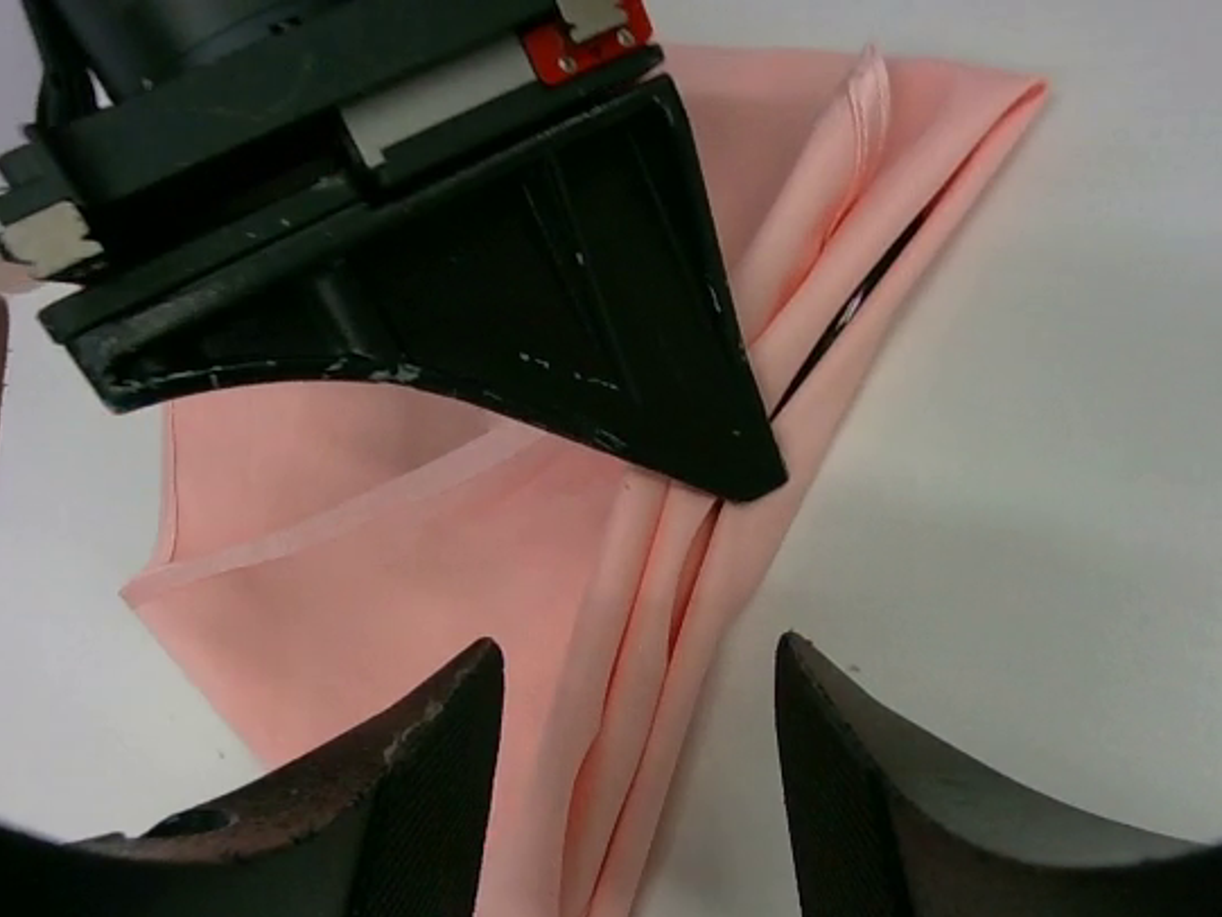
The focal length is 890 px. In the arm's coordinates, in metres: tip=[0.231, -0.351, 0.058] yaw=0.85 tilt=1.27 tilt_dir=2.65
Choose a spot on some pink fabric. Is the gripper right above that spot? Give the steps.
Pink fabric: pixel (353, 531)
Where the gripper would land: (765, 693)
Offset right in the image ~ -0.139 m
Offset up in the image ~ 0.063 m
Image right, in the arm's axes = (cos(yaw), sin(yaw)) = (cos(0.85), sin(0.85)) = (0.660, 0.751)
Image up, in the arm's axes = (-sin(yaw), cos(yaw)) = (-0.751, 0.660)
Move = offset right * image right + offset up * image up = -0.139 * (0.660, 0.751) + 0.063 * (-0.751, 0.660) = (-0.139, -0.063) m
Goal = tip + move = (0.231, -0.351) + (-0.139, -0.063) = (0.092, -0.414) m
Distance to move = sqrt((-0.139)**2 + (-0.063)**2) = 0.153 m
Lined up (within 0.02 m)? 0.153 >= 0.02, so no
